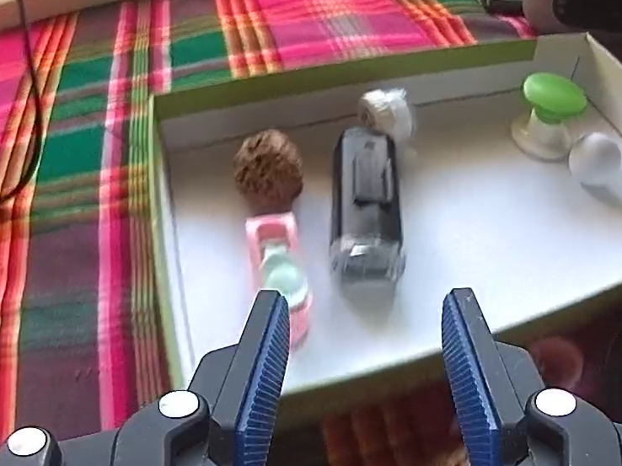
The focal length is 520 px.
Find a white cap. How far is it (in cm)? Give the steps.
Position in the image: (387, 109)
Edge pixels: (361, 118), (414, 113)
Apparent size = sqrt((414 - 361)^2 + (118 - 113)^2) = 53 px
True size: about 2.4 cm
Depth = focal length * true size / apparent size = 520 * 2.4 / 53 = 23.5 cm
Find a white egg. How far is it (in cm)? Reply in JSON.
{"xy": [593, 158], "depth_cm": 22.6}
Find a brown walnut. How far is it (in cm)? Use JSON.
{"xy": [267, 168], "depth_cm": 20.2}
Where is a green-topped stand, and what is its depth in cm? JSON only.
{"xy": [551, 114], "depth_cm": 23.1}
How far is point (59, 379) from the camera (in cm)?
15.6
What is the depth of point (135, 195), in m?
0.220
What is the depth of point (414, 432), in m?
0.155
